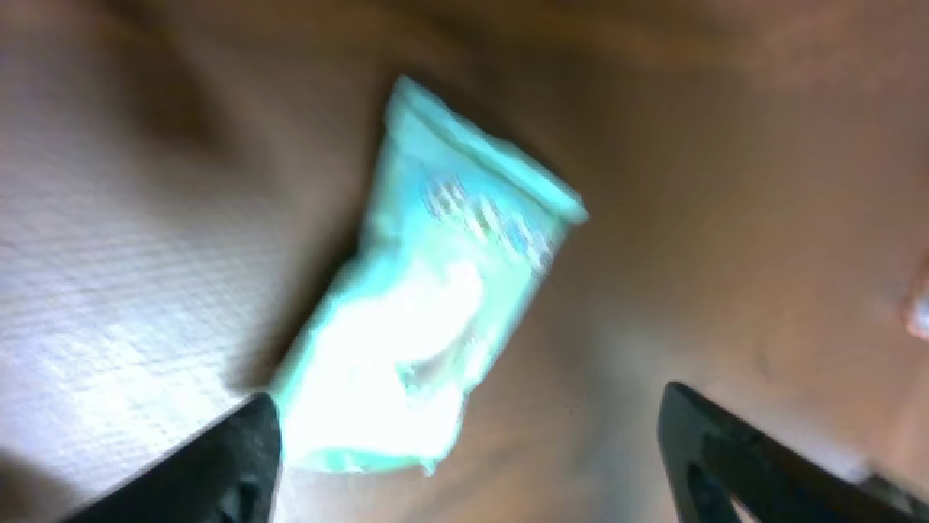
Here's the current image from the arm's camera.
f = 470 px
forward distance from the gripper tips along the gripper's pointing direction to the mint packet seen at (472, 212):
9 cm
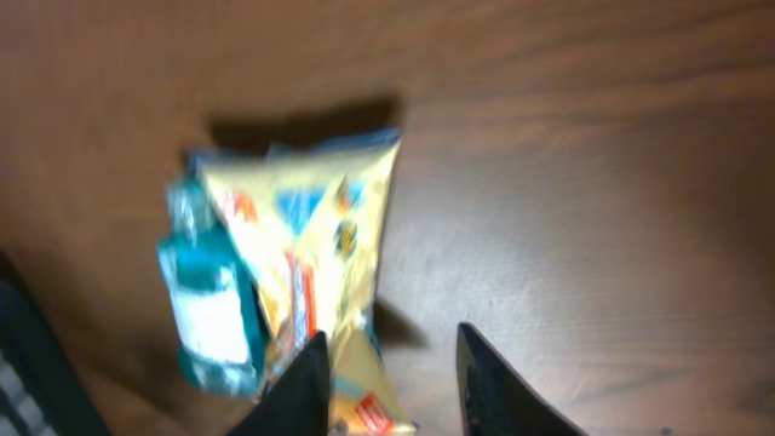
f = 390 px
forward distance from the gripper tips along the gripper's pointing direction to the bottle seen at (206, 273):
16 cm
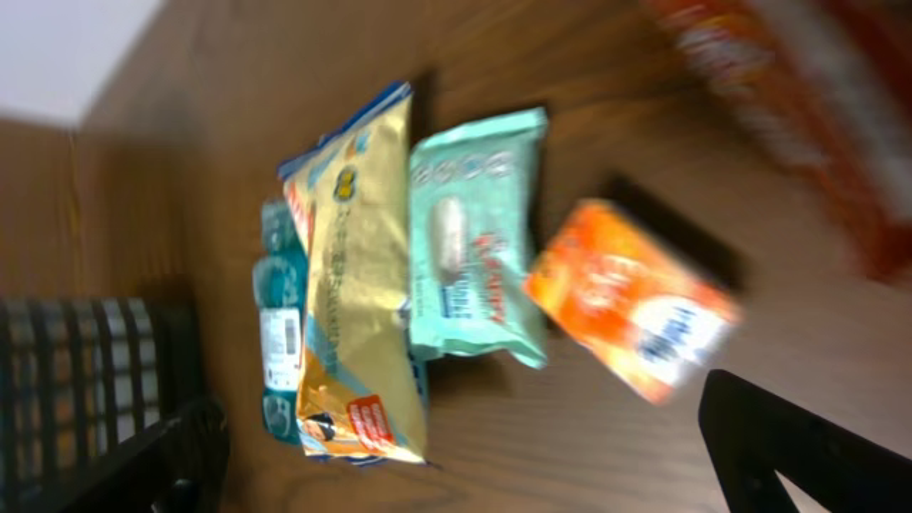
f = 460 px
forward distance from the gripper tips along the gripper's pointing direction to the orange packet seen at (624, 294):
9 cm
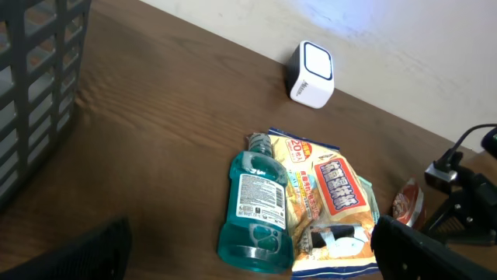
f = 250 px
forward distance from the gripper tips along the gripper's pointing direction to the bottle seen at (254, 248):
9 cm
